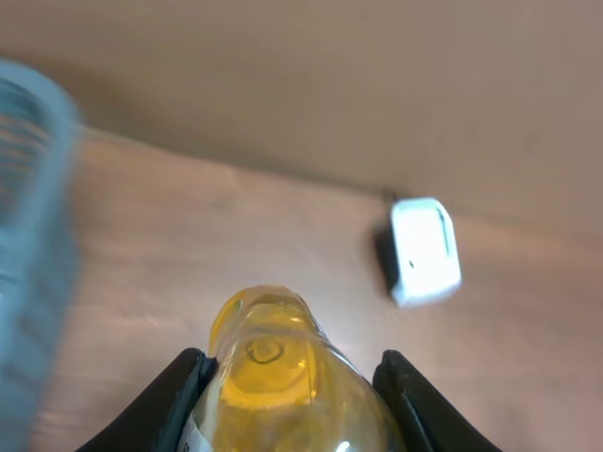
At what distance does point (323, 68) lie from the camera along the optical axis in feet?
1.65

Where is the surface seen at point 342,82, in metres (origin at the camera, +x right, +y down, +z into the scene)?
(0.049, -0.174, 0.517)

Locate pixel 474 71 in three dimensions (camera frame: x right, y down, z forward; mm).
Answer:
(195, -173, 482)

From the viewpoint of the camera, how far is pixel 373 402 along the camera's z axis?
96 mm

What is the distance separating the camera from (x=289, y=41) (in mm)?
473

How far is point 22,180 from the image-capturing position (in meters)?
0.42

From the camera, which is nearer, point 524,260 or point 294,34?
point 294,34

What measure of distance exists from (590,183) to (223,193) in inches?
21.54

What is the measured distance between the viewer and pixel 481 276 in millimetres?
690

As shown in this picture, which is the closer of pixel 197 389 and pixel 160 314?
pixel 197 389

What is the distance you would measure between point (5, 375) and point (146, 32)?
37.9 centimetres

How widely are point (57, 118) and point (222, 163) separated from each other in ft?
1.16

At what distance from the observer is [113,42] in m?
0.50

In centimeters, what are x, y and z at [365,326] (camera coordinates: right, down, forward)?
(9.0, 14.2, 60.5)

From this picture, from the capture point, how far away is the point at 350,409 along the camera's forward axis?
95 mm

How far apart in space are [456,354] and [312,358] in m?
0.58

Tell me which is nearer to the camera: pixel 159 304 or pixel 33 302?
pixel 33 302

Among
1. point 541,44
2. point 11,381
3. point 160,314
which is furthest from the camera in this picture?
point 160,314

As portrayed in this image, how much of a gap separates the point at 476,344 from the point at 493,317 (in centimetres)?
5.9

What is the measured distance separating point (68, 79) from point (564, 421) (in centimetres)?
83.8

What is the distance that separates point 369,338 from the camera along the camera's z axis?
0.60 metres

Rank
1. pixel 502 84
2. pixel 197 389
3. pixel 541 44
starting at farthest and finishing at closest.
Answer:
pixel 502 84, pixel 541 44, pixel 197 389

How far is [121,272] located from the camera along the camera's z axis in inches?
21.82
